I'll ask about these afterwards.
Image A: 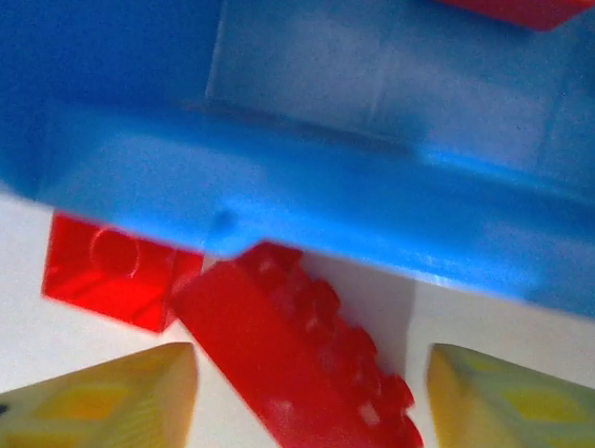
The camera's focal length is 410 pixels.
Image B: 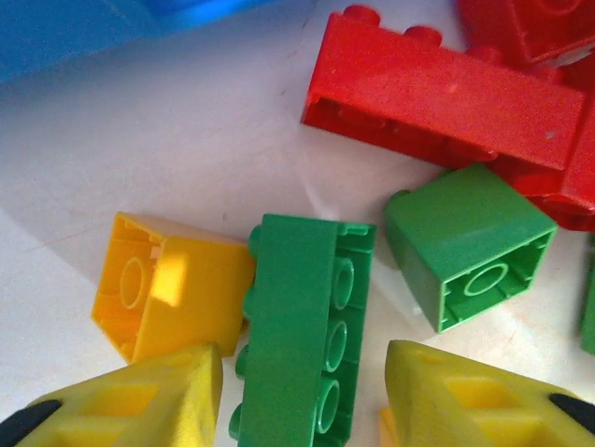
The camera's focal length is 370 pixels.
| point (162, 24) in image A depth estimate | 77 mm |
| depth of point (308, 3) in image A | 96 mm |
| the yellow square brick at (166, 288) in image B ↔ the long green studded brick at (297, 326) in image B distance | 31 mm |
